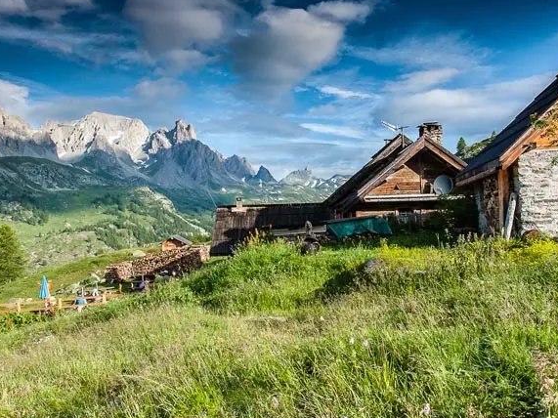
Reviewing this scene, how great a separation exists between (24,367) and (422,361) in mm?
7430

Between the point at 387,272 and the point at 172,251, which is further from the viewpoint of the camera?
the point at 172,251

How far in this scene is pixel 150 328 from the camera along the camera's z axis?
8.84 m

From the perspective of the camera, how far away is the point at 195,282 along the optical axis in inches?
594

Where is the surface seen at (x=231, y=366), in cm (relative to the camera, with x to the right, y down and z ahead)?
(-55, 180, 495)

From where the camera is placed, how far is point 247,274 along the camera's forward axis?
45.2ft

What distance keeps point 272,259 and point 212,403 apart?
10083 millimetres

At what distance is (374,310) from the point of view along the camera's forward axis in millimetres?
6549

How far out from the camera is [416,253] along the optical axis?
12.2 meters

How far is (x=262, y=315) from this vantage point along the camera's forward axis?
960 cm

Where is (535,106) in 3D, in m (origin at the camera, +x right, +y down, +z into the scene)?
(9.79, -3.90, 16.44)

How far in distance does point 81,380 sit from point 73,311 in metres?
19.0

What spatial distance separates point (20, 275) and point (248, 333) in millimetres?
79711

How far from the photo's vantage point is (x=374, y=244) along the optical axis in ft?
57.8

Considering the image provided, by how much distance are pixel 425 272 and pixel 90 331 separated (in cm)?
865

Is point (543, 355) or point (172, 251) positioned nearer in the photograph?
point (543, 355)

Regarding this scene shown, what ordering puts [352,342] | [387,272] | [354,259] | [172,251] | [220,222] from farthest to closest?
[172,251] → [220,222] → [354,259] → [387,272] → [352,342]

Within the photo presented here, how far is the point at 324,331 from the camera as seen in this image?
19.3 feet

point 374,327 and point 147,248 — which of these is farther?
point 147,248

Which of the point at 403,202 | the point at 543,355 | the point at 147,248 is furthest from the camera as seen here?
the point at 147,248

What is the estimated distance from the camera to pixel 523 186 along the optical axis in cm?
1418

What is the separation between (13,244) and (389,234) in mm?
74010

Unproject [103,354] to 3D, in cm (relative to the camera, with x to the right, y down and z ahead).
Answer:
(-303, 250, 742)
